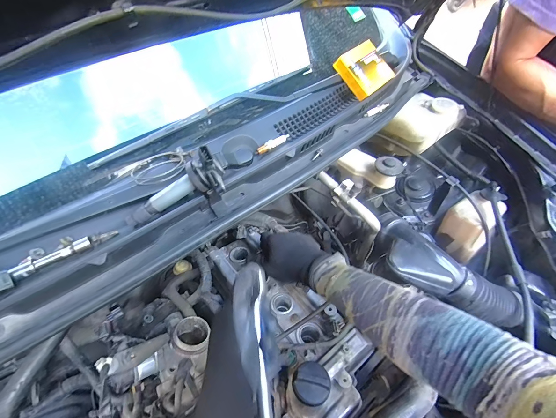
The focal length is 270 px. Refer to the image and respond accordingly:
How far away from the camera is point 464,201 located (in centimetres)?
60.0

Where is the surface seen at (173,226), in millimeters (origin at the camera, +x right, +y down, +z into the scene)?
(-146, 24, 381)

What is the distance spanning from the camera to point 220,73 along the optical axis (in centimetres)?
253.1

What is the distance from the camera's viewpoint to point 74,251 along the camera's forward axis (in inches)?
13.71

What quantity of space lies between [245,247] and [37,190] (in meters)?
0.398

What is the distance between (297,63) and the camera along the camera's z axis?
5.484 feet

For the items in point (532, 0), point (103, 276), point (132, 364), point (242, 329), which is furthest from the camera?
point (532, 0)

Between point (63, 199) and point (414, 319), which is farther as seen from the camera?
point (63, 199)

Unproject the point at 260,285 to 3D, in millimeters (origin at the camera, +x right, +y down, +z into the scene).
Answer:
(-22, 97, 346)

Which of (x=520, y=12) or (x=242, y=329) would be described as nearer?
(x=242, y=329)

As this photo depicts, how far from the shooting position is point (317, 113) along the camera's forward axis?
0.541 metres

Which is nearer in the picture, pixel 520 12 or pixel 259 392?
pixel 259 392

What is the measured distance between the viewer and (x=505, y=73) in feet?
1.902

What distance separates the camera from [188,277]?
56.8cm

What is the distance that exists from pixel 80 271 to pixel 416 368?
0.406m

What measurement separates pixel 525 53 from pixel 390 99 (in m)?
0.252

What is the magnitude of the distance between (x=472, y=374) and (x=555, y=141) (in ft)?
1.928

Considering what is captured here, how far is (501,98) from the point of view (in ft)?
2.021

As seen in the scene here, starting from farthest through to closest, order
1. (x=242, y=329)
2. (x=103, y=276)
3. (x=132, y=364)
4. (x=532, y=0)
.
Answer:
(x=532, y=0) > (x=132, y=364) > (x=103, y=276) > (x=242, y=329)

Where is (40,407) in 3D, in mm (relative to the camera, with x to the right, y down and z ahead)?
(-470, 392, 538)

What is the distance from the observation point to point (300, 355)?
0.455m

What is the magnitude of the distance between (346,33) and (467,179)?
1.539 feet

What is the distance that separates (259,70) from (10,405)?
2.348m
